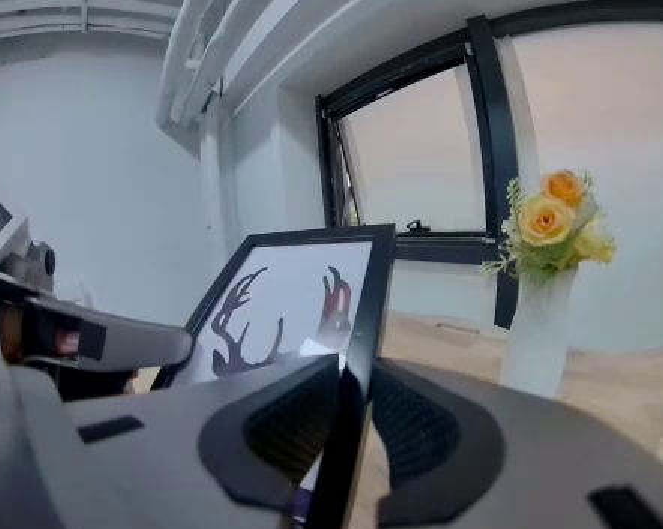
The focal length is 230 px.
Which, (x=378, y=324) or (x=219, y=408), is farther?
(x=378, y=324)

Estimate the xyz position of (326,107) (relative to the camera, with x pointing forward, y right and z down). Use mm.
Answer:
(1119, -51, -886)

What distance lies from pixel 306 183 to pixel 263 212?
321 mm

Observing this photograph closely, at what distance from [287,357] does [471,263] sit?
849 mm

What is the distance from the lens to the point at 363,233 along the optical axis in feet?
0.523

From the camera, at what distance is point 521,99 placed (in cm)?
51.8

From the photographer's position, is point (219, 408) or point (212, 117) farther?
point (212, 117)

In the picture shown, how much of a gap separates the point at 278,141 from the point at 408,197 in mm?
714

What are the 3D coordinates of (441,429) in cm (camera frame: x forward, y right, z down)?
(5.9, 3.3, 5.4)

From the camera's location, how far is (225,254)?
1.540m

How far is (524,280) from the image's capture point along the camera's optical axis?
0.224m

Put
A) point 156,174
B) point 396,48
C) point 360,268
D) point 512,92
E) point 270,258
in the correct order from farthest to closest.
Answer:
point 156,174, point 396,48, point 512,92, point 270,258, point 360,268

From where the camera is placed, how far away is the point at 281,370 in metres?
0.093

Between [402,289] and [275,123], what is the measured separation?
1.067 metres

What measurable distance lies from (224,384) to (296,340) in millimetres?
59

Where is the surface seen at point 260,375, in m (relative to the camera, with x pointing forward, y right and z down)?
(0.088, -0.030, 0.045)

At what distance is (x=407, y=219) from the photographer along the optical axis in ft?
3.658

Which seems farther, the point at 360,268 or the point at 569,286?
the point at 569,286

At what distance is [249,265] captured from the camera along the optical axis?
0.592ft

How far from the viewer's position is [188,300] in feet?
5.679

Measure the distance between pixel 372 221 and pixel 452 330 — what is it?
88.0 centimetres

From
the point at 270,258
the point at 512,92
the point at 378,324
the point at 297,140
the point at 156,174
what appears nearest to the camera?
the point at 378,324

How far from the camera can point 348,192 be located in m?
1.300
